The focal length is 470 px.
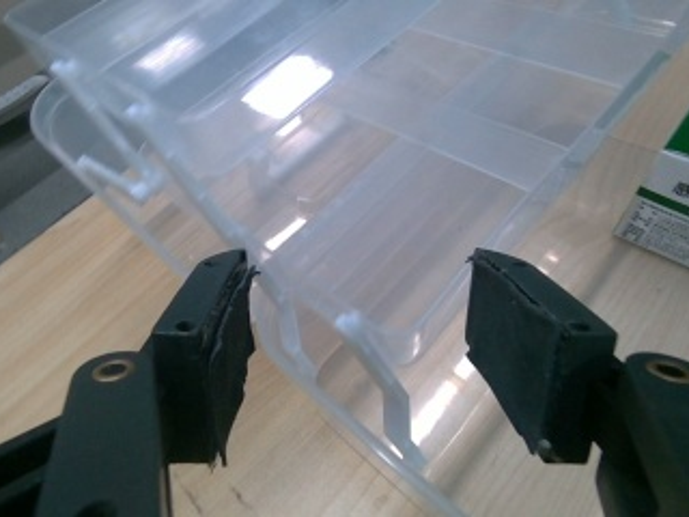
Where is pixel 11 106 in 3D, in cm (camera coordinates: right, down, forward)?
(-110.7, -50.6, 146.8)

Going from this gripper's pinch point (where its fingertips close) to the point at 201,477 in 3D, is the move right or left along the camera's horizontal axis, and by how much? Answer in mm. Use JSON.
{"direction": "left", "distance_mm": 85}

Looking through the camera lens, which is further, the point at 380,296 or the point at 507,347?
the point at 380,296

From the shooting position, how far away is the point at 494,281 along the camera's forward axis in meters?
0.09

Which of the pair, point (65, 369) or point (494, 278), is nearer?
point (494, 278)

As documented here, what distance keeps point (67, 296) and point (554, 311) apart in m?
0.38

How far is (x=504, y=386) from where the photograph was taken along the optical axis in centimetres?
9.1

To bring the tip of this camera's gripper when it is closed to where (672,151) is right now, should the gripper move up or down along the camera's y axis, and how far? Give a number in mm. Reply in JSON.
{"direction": "up", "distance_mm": 63}

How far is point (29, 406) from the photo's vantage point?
0.999 feet

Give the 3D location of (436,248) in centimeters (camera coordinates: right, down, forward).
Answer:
(6.3, -0.7, 32.9)

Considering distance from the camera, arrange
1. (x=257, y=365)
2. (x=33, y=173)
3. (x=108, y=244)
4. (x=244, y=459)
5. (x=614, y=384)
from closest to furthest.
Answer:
(x=614, y=384)
(x=244, y=459)
(x=257, y=365)
(x=108, y=244)
(x=33, y=173)

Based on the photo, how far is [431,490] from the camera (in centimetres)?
24.5

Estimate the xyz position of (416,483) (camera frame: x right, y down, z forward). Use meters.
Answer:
(0.038, 0.119, 0.249)

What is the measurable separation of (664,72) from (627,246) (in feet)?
0.63

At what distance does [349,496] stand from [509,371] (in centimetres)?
19.7

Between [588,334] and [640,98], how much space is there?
0.41m

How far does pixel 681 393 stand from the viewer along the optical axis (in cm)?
6.4

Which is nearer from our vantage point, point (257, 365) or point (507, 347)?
point (507, 347)

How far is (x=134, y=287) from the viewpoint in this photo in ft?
1.15

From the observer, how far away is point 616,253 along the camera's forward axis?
315mm

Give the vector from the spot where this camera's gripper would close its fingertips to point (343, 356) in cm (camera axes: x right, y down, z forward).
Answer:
(-0.2, 5.5, 18.4)

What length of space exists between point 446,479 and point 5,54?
4.367 feet

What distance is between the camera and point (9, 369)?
1.061 feet

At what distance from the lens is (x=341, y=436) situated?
27.0 cm

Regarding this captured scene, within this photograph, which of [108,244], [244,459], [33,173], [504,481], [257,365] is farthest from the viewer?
[33,173]

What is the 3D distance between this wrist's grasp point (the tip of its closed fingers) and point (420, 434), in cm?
18.1

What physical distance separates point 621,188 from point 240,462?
31.6 cm
